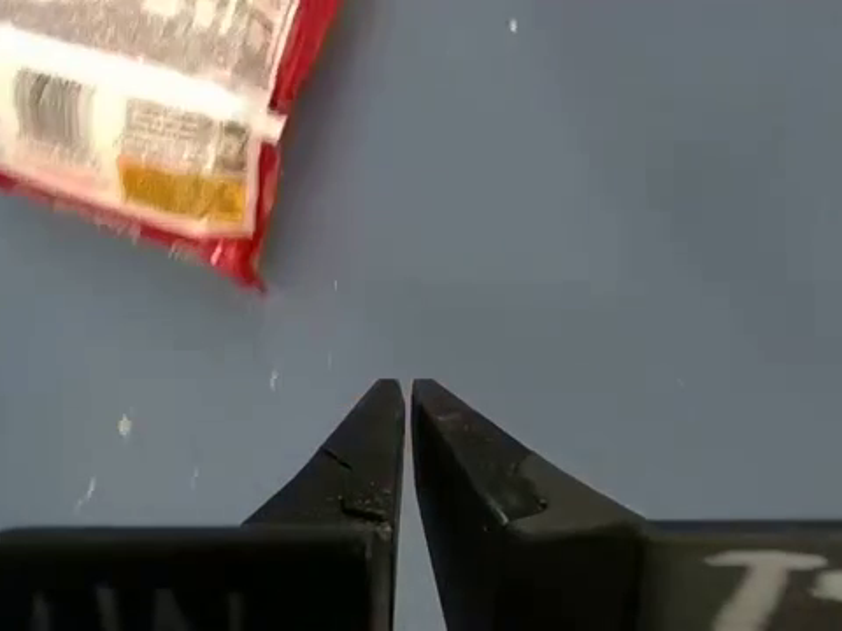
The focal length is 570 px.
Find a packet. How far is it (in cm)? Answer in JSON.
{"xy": [125, 95], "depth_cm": 16.1}
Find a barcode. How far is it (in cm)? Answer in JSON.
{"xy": [51, 97], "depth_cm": 16.9}
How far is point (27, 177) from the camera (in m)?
0.183
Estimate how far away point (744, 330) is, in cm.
13.9
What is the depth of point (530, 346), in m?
0.159
